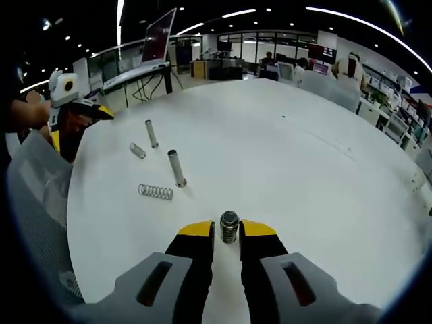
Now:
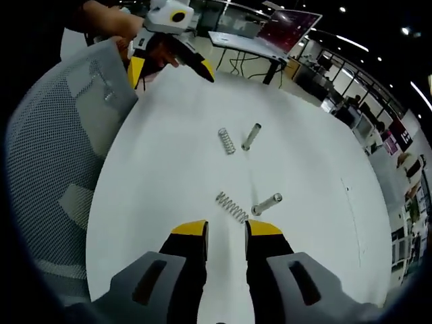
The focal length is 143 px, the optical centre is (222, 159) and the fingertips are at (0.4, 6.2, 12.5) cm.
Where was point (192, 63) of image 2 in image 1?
[95, 114]
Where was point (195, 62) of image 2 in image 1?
[96, 112]
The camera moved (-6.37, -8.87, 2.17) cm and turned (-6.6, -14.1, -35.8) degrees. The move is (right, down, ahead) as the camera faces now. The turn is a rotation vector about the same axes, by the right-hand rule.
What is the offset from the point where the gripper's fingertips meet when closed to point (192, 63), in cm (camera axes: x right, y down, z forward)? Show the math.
Match in image 1: (95, 114)
Lens distortion: too large to triangulate
Depth ≈ 22.0 cm
Right of the camera ≈ -5.5 cm
Down from the camera ≈ -17.9 cm
Offset = (right, down, depth) - fingertips = (-5.5, -17.9, 22.0) - (0.4, 6.2, 12.5) = (-5.9, -24.1, 9.5) cm
Between the fingers? no
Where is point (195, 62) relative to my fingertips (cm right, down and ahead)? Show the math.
Match in image 1: (96, 112)
Lens distortion: too large to triangulate
Depth ≈ 22.0 cm
Right of the camera ≈ -5.0 cm
Down from the camera ≈ -18.0 cm
Offset = (right, down, depth) - fingertips = (-5.0, -18.0, 22.0) - (0.4, 6.2, 12.5) = (-5.4, -24.2, 9.5) cm
Between the fingers? no
